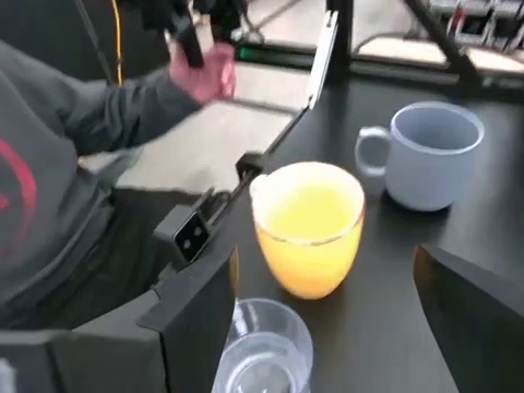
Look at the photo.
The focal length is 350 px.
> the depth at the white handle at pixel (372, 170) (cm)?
39.7 centimeters
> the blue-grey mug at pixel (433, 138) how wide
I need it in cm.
11.8 centimeters
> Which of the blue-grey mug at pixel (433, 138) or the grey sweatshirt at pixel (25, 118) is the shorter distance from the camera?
the blue-grey mug
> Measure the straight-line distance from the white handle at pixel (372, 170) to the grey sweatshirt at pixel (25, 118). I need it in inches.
19.7 inches
